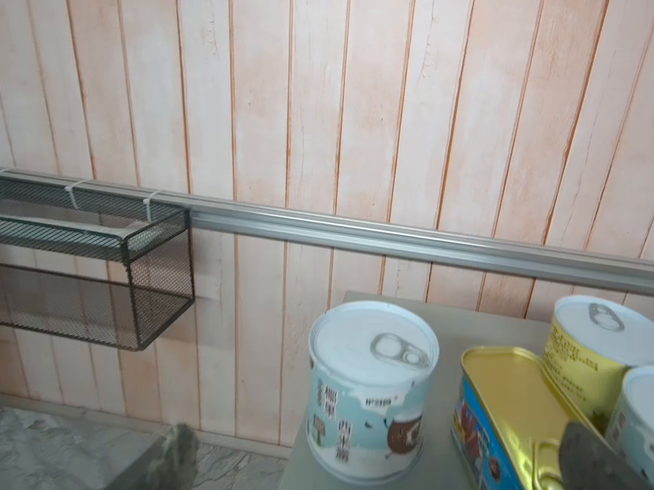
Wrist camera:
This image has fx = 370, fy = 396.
Question: What's the grasp width for the cream-lidded tin at x=374, y=346? I need it in m. Format: JSON
Answer: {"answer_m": 0.062}

Question: Depth to the yellow tin at x=604, y=339, please. I need it in m. Format: JSON
Answer: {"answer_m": 0.247}

Question: How distant is the yellow tin at x=604, y=339 from the cream-lidded tin at x=374, y=346? I need it in m. Format: JSON
Answer: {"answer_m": 0.157}

